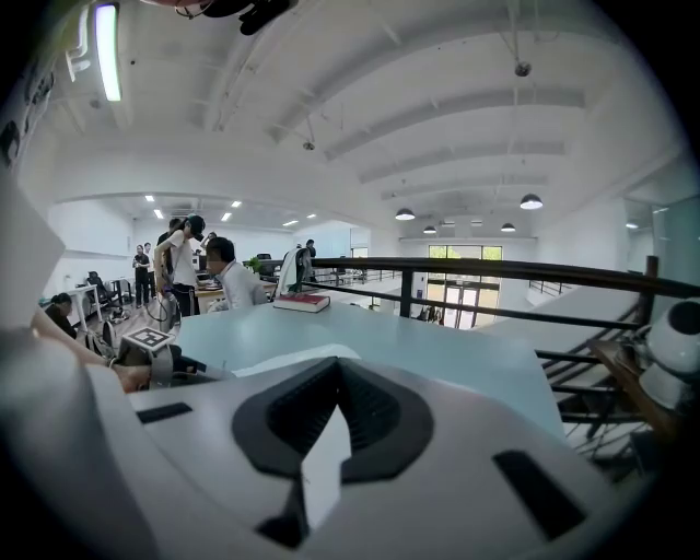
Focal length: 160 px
**Question:** Quick one: depth of the black railing at (493, 269)?
a) 14.1 cm
b) 58.3 cm
c) 28.7 cm
**Answer:** b) 58.3 cm

**Question:** If you measured from the camera, would the spot at (224, 305) or the spot at (324, 307) be closer?
a) the spot at (324, 307)
b) the spot at (224, 305)
**Answer:** a) the spot at (324, 307)

**Question:** How far from the camera would you say the spot at (232, 323) is?
a) 20.9 cm
b) 63.6 cm
c) 110.8 cm
d) 36.5 cm
**Answer:** b) 63.6 cm

**Question:** At what distance from the camera does the spot at (464, 307) appear?
a) 136.9 cm
b) 72.2 cm
**Answer:** b) 72.2 cm

**Question:** Please tell me whether the spot at (284, 173) or the spot at (329, 213) is farther from the camera.
a) the spot at (284, 173)
b) the spot at (329, 213)
**Answer:** b) the spot at (329, 213)

**Question:** So how far away from us is the spot at (268, 339) in this picture?
a) 52.6 cm
b) 28.8 cm
**Answer:** a) 52.6 cm

